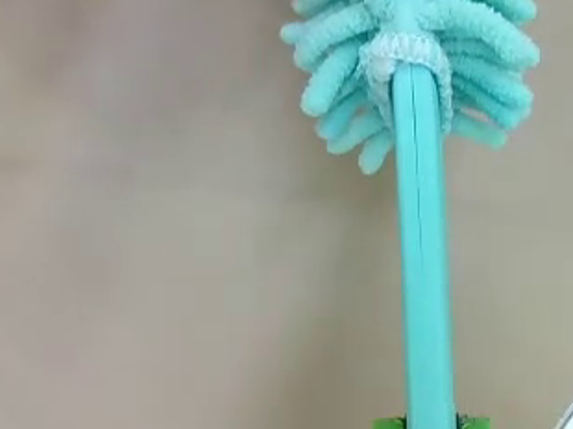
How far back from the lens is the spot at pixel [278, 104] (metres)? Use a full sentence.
The spot at pixel [278, 104] appears at a camera distance of 0.333 m.

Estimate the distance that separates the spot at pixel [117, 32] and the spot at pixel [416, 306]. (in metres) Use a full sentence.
Going straight from the spot at pixel [117, 32] to the spot at pixel [416, 306] covers 0.262 m.

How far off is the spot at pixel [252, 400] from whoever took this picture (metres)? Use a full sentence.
From where the picture was taken, the spot at pixel [252, 400] is about 0.332 m away.

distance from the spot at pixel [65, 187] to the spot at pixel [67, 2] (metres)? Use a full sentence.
The 3D distance between the spot at pixel [65, 187] and the spot at pixel [67, 2] comes to 0.098 m.

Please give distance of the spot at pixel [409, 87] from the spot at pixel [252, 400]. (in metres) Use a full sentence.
Going straight from the spot at pixel [409, 87] to the spot at pixel [252, 400] covers 0.235 m.

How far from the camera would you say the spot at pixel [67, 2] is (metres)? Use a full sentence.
The spot at pixel [67, 2] is at a depth of 0.336 m.

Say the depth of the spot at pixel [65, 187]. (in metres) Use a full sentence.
Relative to the camera, the spot at pixel [65, 187] sits at a depth of 0.335 m.

